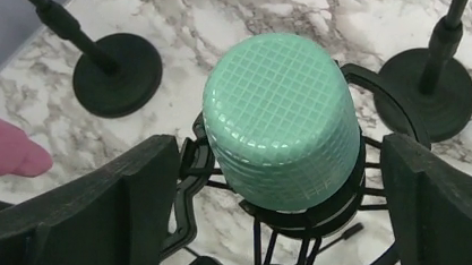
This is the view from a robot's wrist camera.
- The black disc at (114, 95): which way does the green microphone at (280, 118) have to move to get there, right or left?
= left
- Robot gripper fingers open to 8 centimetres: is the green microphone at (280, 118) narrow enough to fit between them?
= Yes.
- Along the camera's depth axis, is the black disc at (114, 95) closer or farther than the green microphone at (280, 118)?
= farther
